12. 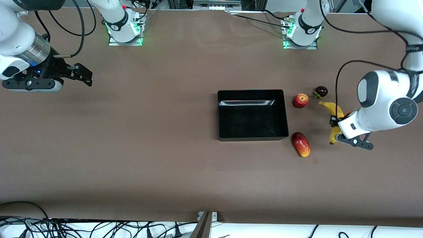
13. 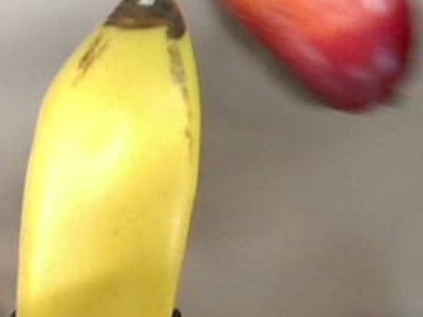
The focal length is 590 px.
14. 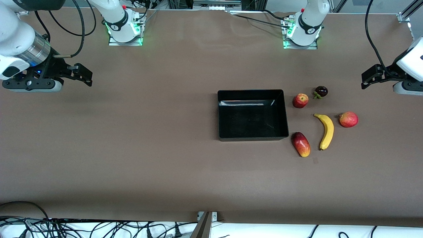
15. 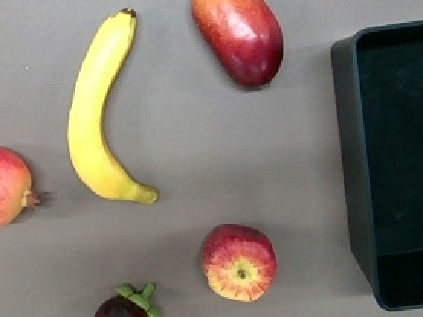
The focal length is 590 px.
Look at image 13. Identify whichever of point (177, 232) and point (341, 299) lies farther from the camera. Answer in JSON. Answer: {"estimate": "point (341, 299)"}
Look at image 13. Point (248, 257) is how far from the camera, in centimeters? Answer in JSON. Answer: {"estimate_cm": 33.9}
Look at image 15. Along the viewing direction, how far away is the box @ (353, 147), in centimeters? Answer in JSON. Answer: {"estimate_cm": 53.6}
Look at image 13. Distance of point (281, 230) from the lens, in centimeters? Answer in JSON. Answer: {"estimate_cm": 33.6}
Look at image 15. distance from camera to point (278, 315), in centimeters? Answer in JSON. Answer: {"estimate_cm": 63.6}
